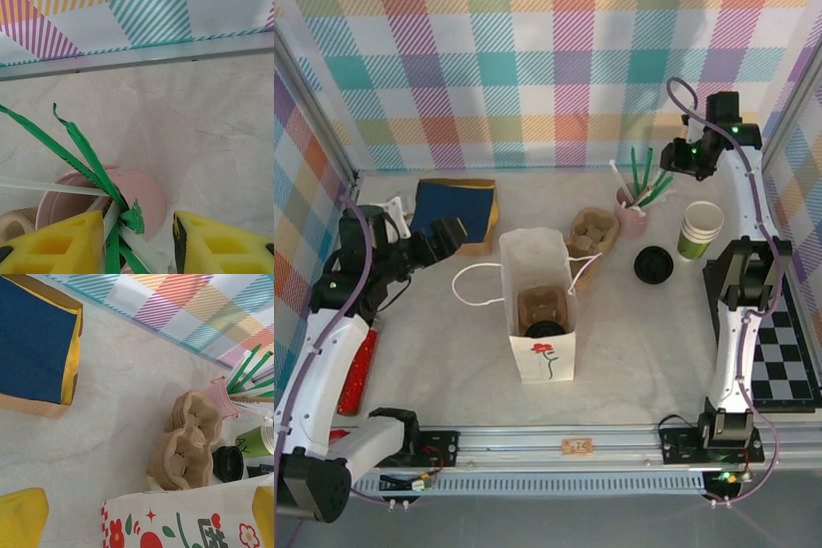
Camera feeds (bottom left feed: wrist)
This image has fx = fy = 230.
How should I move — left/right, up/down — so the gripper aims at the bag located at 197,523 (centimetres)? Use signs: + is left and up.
-4.4, -10.5

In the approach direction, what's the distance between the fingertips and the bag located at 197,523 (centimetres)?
7.0

